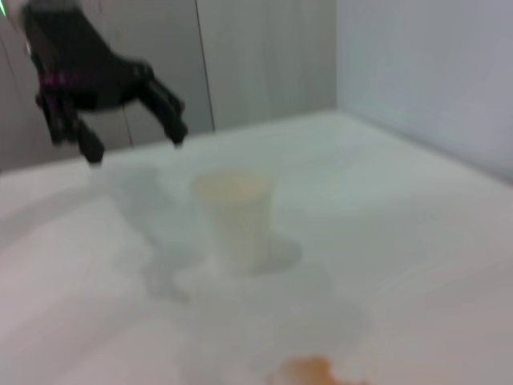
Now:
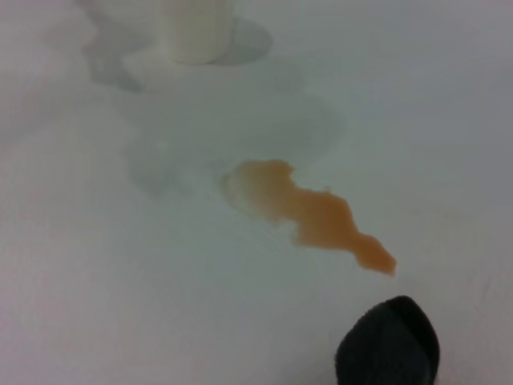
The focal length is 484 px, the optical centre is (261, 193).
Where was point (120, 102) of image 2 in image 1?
[176, 311]
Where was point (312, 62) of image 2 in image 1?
[339, 264]
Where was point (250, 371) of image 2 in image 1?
out of view
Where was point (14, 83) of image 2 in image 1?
[86, 302]
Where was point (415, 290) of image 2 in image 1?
out of view
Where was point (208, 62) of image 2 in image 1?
[249, 271]
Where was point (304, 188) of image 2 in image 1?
[344, 382]
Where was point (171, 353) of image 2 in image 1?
out of view
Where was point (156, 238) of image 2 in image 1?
out of view
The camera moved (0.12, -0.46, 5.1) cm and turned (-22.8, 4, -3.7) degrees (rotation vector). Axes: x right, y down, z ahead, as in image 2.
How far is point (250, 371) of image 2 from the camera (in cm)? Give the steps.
Match in image 1: out of view, so can't triangulate
Depth ≈ 21.6 cm
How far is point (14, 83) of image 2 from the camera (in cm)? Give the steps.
Match in image 1: (86, 302)
Lens distortion: small
Corrected for the turn = (86, 302) rotated by (22.8, -4, 3.7) degrees = (47, 94)
Shift in x = 47 - 14 = 33 px
Pixels from centre = 47 - 261 = -214 px
Depth = (focal length * move right - pixels from centre * move ahead) / shift = (484 * 0.12 - (-214) * 5.1) / 33 = (58.08 - (-1091.4)) / 33 = 1149.48 / 33 = 34.8 cm
